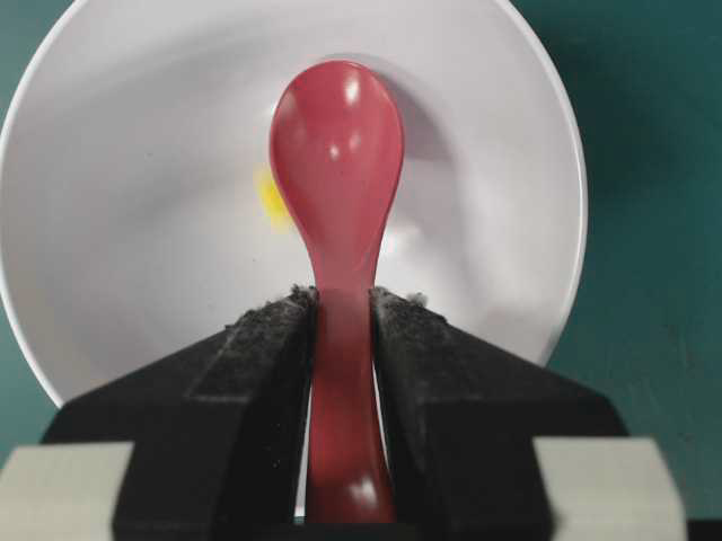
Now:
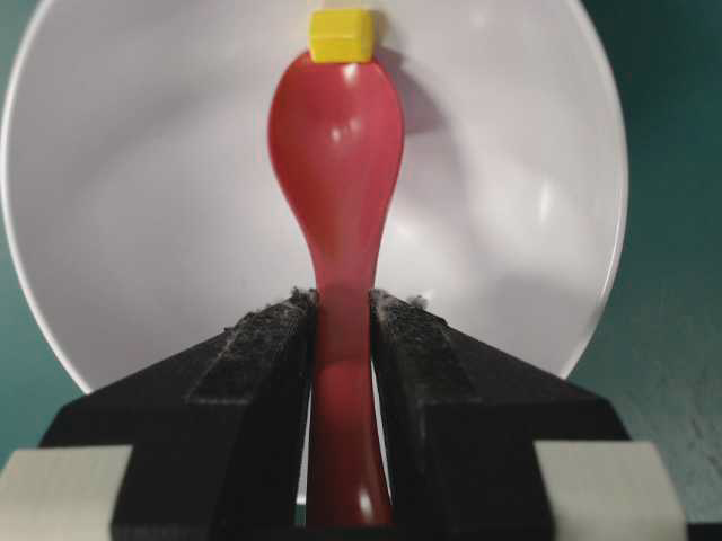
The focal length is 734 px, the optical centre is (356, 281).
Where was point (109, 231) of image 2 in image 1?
[94, 240]
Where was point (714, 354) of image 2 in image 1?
[662, 429]
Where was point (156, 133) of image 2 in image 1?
[153, 156]
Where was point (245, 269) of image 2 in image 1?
[218, 300]
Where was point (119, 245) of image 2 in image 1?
[100, 255]
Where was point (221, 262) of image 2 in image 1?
[196, 290]
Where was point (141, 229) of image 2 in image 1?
[124, 245]
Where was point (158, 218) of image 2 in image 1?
[142, 237]
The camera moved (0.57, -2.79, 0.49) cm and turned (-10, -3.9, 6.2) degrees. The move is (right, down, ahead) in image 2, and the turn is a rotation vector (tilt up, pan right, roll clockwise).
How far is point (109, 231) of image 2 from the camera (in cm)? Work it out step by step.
Same point in image 1: (94, 240)
Lens distortion: small
Without the rotation = (94, 240) rotated by (10, 3.9, -6.2) degrees = (134, 138)
Parallax in y = 138 - 231 = -93 px
Pixels from centre = 138 - 281 = -143 px
Depth = (focal length * move down - pixels from centre * move ahead) / parallax = (734 * (-2.79) - (-143) * 0.49) / (-93) = (-2047.86 - (-70.07)) / (-93) = -1977.79 / (-93) = 21.3 cm
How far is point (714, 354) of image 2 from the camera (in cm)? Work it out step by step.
Same point in image 1: (662, 429)
Lens distortion: small
Without the rotation = (662, 429) rotated by (10, 3.9, -6.2) degrees = (725, 265)
Parallax in y = 265 - 354 = -89 px
Pixels from centre = 265 - 281 = -16 px
Depth = (focal length * move down - pixels from centre * move ahead) / parallax = (734 * (-2.79) - (-16) * 0.49) / (-89) = (-2047.86 - (-7.84)) / (-89) = -2040.02 / (-89) = 22.9 cm
